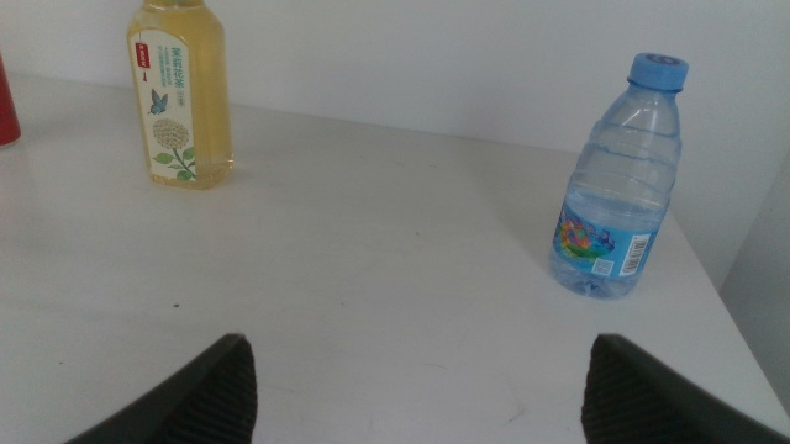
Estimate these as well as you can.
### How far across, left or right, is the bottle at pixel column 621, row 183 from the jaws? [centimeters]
Measured sideways from the fingers, the position of the bottle at pixel column 621, row 183 is 13.7 centimeters right.

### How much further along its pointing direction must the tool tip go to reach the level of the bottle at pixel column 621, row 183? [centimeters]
Looking down the gripper's axis, the fingertips are behind the bottle at pixel column 621, row 183 by 24.5 centimeters.

